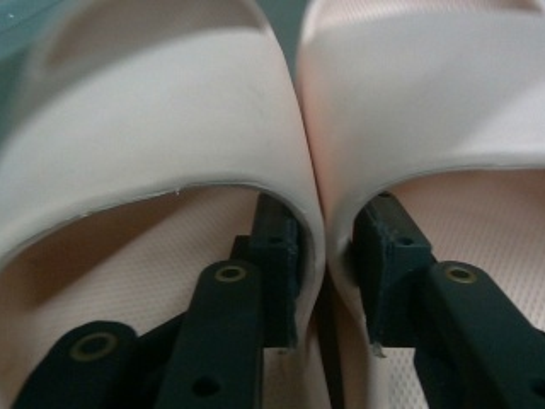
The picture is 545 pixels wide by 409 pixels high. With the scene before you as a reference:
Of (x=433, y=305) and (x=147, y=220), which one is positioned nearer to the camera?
(x=433, y=305)

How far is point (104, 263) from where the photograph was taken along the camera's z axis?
14.5 centimetres

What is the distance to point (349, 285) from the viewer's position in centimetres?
9.9

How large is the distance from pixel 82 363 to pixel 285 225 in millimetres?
47

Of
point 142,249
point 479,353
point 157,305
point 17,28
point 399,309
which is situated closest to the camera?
point 479,353

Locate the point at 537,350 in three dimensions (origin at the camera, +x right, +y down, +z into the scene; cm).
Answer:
(3.9, 2.1, 5.2)

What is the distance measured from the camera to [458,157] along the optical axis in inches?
3.32

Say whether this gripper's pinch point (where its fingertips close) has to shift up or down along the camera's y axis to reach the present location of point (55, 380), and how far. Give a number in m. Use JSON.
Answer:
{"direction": "down", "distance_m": 0.018}

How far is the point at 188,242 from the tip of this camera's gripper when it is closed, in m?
0.06

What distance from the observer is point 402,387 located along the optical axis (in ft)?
0.32

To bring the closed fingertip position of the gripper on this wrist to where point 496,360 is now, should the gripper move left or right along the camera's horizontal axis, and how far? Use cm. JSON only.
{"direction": "right", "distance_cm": 1.7}

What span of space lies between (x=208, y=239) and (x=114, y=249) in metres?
0.04

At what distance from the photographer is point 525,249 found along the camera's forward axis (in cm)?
14.7

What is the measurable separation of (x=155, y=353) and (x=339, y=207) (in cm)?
5.4

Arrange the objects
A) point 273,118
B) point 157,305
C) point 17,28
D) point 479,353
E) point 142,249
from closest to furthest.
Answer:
1. point 479,353
2. point 273,118
3. point 157,305
4. point 142,249
5. point 17,28

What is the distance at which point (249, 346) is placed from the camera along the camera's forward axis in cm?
5.6

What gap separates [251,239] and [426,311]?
3.9cm

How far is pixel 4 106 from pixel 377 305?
24.2cm

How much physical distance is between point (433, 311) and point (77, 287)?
4.78 inches

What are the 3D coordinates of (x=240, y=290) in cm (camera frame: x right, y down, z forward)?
(-0.6, 1.6, 6.9)

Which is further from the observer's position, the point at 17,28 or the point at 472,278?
the point at 17,28

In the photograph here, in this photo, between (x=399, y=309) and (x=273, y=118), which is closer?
(x=399, y=309)

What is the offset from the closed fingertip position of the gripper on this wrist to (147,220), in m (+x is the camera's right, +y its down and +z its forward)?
(-0.068, -0.001, 0.048)

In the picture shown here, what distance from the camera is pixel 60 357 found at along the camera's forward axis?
5.9 cm

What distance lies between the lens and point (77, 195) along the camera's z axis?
0.09m

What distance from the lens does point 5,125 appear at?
0.21m

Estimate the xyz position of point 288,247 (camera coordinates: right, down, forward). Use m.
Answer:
(0.004, 0.009, 0.080)
